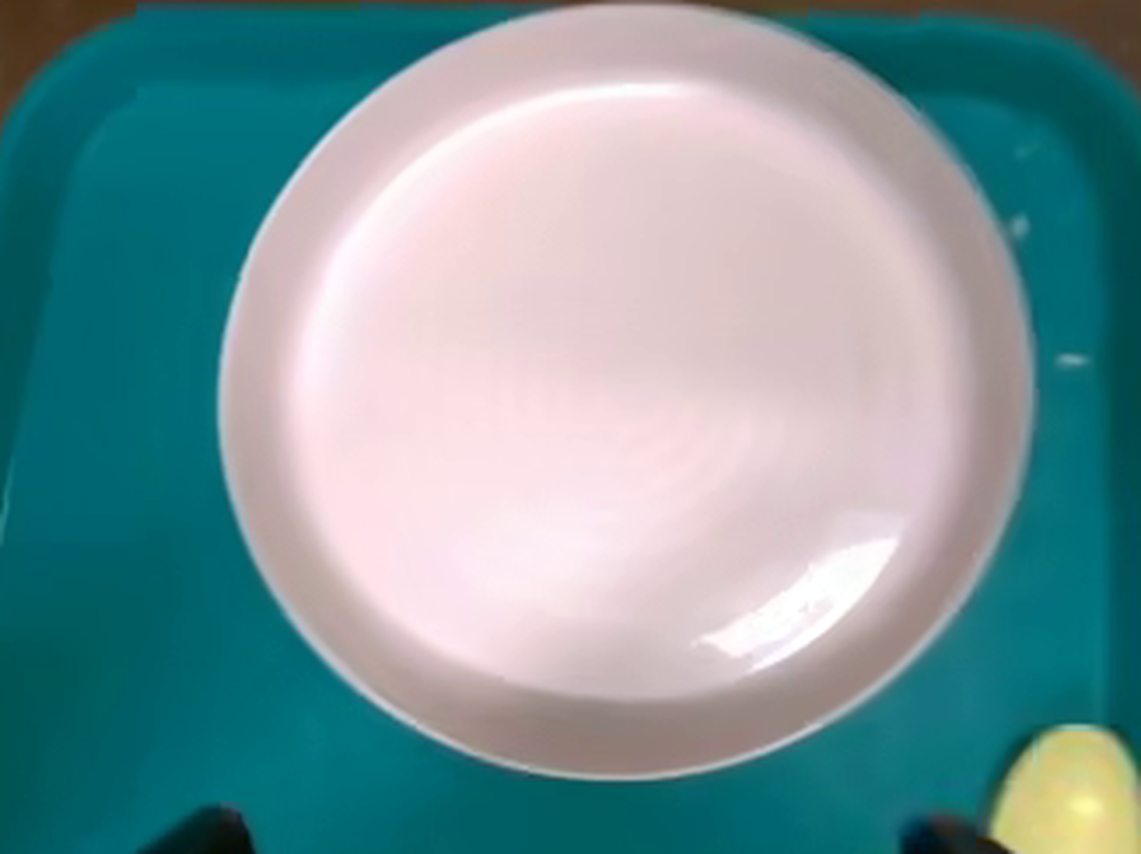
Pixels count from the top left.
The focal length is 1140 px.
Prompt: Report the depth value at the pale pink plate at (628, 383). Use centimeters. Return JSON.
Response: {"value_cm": 28.0}

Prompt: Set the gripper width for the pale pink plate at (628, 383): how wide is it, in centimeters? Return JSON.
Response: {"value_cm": 18.9}

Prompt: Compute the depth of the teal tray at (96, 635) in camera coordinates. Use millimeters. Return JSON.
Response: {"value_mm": 281}

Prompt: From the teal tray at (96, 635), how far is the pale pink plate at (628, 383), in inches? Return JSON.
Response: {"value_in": 5.7}

